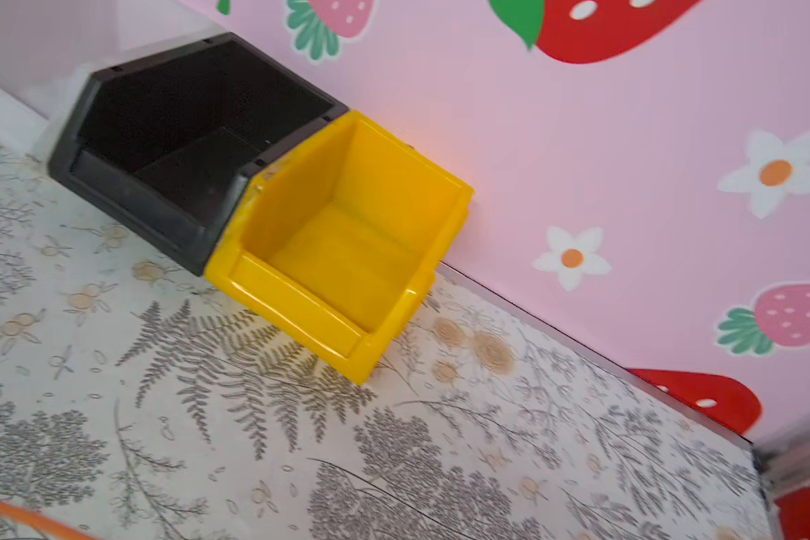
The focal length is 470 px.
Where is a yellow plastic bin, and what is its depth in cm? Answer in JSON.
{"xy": [345, 222], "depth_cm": 42.1}
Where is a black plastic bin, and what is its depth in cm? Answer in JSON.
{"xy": [184, 118], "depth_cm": 38.5}
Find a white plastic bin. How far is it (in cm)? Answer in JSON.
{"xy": [18, 32], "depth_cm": 35.3}
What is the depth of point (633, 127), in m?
0.348
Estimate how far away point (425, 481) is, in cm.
29.4
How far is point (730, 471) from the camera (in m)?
0.402
